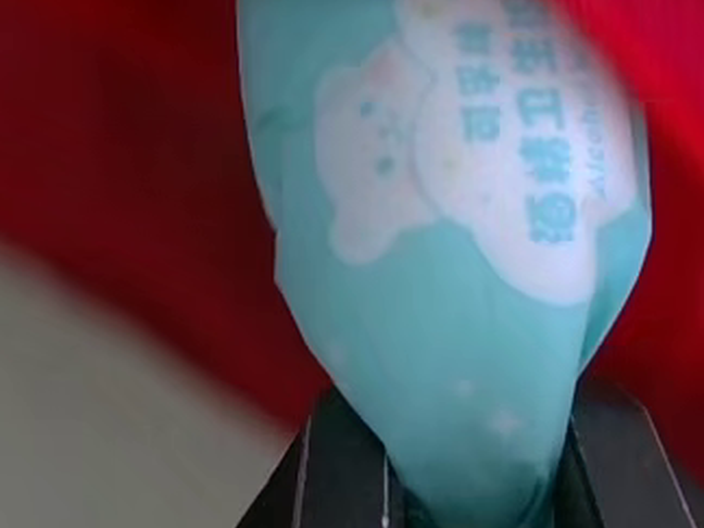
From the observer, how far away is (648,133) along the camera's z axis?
0.086m

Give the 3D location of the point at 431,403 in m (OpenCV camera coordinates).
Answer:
(0.006, 0.011, 0.068)

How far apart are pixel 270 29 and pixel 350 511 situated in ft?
0.148

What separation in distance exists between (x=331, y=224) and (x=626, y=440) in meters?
0.031

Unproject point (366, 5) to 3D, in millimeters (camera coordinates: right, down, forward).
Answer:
(1, -23, 79)

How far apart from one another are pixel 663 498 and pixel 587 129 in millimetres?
32

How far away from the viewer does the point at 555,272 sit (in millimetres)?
69

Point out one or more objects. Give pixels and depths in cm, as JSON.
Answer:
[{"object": "teal pack", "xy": [448, 194], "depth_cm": 7.2}]

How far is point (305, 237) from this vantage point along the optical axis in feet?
0.250

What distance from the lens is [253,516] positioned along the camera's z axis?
6.5cm

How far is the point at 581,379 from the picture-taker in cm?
7.5

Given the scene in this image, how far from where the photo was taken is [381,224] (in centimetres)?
7.3

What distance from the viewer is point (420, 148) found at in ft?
0.242

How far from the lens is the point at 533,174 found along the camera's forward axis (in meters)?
0.072
